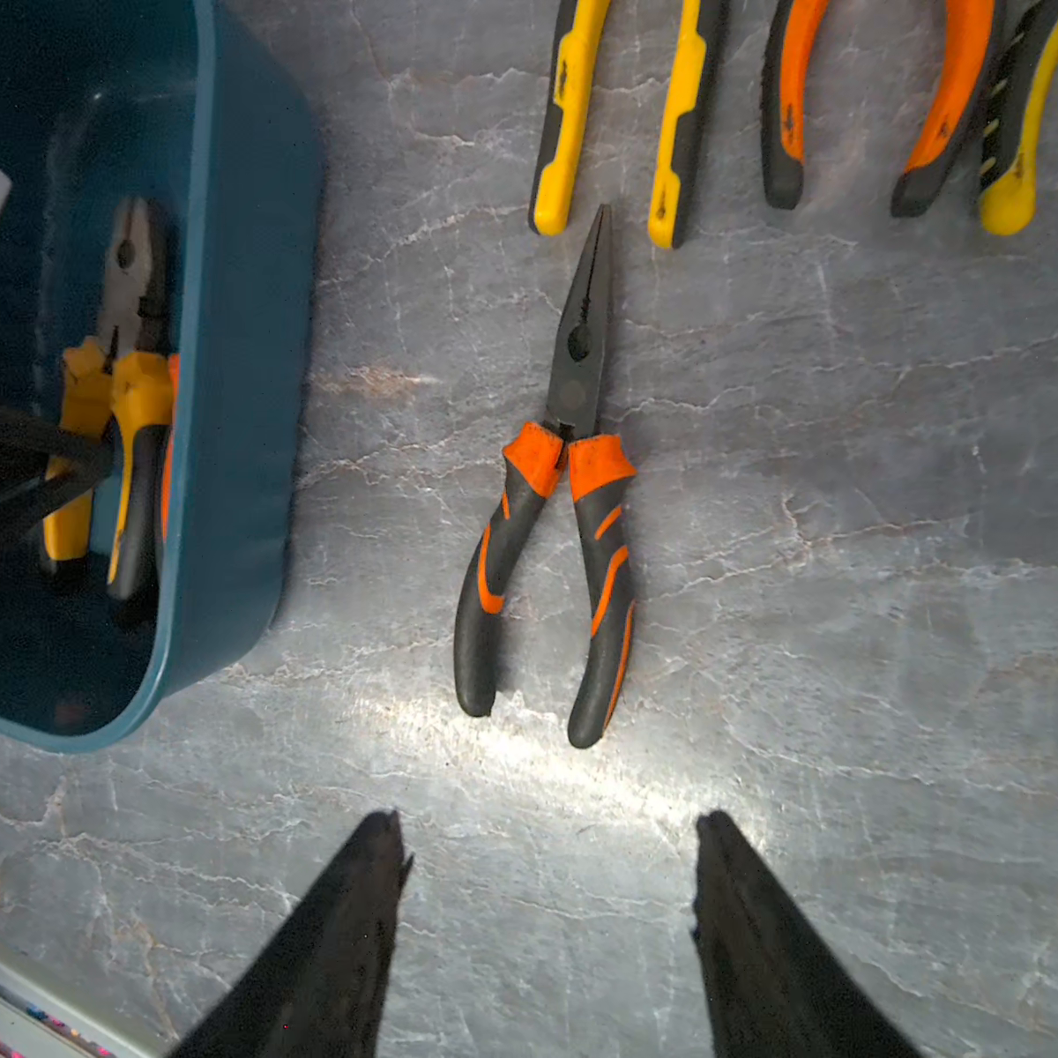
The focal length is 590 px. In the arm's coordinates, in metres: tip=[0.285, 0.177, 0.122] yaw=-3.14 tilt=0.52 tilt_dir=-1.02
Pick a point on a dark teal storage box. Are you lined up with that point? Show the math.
Dark teal storage box: at (132, 97)
Spot straight below the gripper: (636, 665)
Error right in the picture ≈ -0.215 m
Error up in the picture ≈ 0.209 m
Picture right, in the arm's axes = (cos(yaw), sin(yaw)) = (cos(-3.14), sin(-3.14)) = (-1.000, -0.002)
Picture up, in the arm's axes = (-sin(yaw), cos(yaw)) = (0.002, -1.000)
Move = error right × picture right + error up × picture up = -0.215 × (-1.000, -0.002) + 0.209 × (0.002, -1.000) = (0.215, -0.209) m
Target = tip + move = (0.285, 0.177) + (0.215, -0.209) = (0.500, -0.032) m
Length of the move = √(0.215² + (-0.209)²) = 0.300 m
Lined up (within 0.02 m)? 0.300 ≥ 0.02, so no
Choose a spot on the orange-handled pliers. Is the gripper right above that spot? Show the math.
Orange-handled pliers: at (943, 148)
Spot straight below the gripper: (636, 665)
Error right in the picture ≈ 0.081 m
Error up in the picture ≈ 0.141 m
Picture right, in the arm's axes = (cos(yaw), sin(yaw)) = (cos(-3.14), sin(-3.14)) = (-1.000, -0.002)
Picture up, in the arm's axes = (-sin(yaw), cos(yaw)) = (0.002, -1.000)
Move = error right × picture right + error up × picture up = 0.081 × (-1.000, -0.002) + 0.141 × (0.002, -1.000) = (-0.081, -0.141) m
Target = tip + move = (0.285, 0.177) + (-0.081, -0.141) = (0.204, 0.036) m
Length of the move = √((-0.081)² + (-0.141)²) = 0.163 m
Lined up (within 0.02 m)? 0.163 ≥ 0.02, so no
